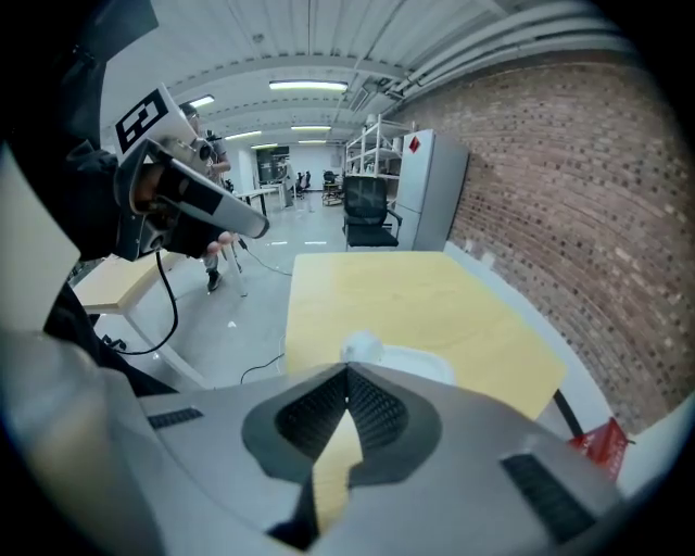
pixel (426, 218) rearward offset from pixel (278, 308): 0.9 ft
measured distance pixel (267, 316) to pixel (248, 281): 2.0 ft
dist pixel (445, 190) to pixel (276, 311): 6.6 ft
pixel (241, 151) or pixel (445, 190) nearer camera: pixel (445, 190)
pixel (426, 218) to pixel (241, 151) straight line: 20.1 ft
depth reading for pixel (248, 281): 5.1 ft
